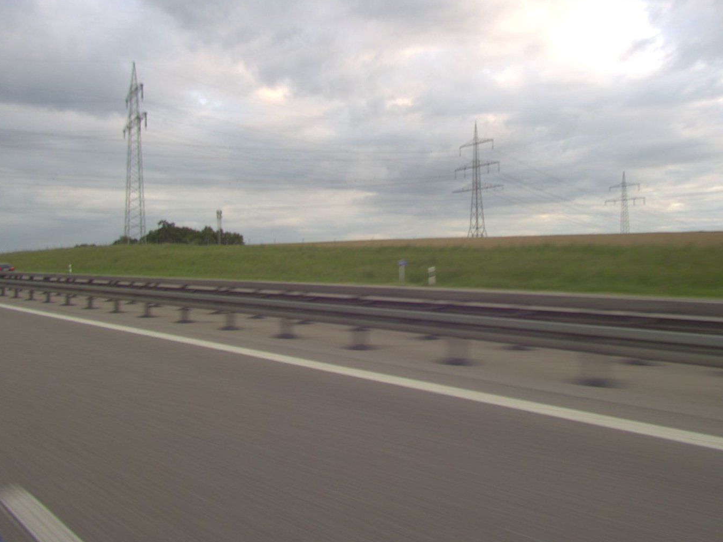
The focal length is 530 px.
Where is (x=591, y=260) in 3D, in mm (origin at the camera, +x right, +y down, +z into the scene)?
(12710, -541, 28779)

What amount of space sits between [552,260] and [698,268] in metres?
8.65

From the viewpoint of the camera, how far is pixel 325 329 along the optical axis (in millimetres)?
12309

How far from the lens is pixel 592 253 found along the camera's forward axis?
101 feet

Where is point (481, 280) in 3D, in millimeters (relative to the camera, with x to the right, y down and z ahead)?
(6082, 459, 26751)

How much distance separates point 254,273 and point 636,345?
129 ft

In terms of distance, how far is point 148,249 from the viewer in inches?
2980

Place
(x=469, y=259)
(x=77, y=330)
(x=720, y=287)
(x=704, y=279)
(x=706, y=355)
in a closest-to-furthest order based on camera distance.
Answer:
(x=706, y=355)
(x=77, y=330)
(x=720, y=287)
(x=704, y=279)
(x=469, y=259)

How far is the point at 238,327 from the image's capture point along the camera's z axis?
1209 centimetres

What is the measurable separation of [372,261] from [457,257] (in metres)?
7.94

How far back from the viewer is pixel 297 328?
12.4m

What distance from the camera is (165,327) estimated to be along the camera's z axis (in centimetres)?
1210

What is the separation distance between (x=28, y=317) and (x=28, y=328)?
279 cm

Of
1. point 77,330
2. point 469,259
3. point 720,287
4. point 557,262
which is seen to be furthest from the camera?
point 469,259

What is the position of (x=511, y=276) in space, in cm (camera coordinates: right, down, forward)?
(784, 27, 2756)

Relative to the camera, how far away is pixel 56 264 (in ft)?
265

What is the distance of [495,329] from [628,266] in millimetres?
22553

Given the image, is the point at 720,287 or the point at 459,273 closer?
the point at 720,287

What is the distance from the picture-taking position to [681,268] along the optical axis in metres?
24.7

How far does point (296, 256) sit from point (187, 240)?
28819 mm

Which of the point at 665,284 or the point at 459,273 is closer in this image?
the point at 665,284

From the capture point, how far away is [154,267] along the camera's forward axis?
5682cm

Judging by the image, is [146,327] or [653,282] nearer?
[146,327]
